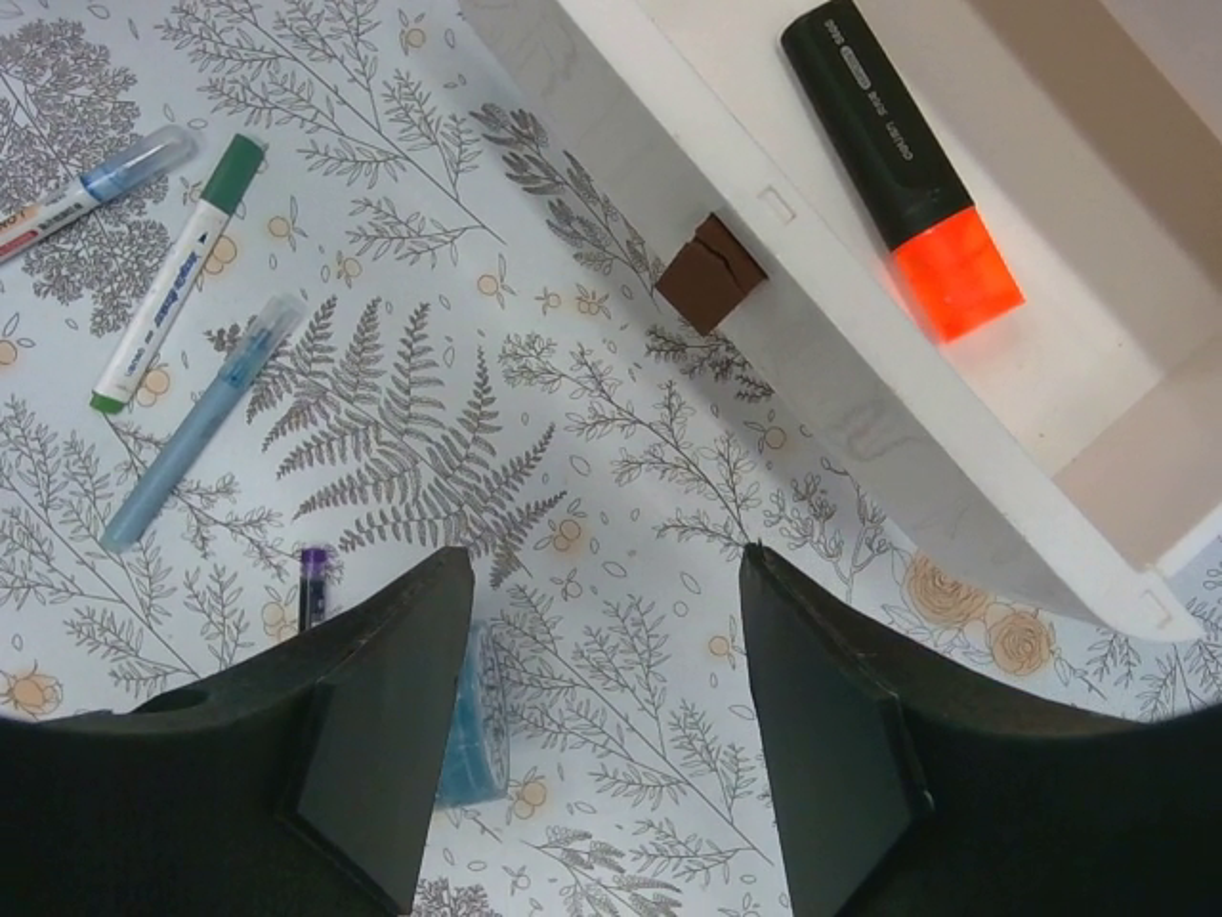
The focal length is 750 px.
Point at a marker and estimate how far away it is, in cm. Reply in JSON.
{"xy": [149, 323], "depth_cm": 29.2}
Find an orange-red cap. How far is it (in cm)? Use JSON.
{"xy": [951, 268], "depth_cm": 21.5}
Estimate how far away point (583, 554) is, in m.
0.310
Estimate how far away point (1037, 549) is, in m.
0.165
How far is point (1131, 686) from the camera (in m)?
0.321
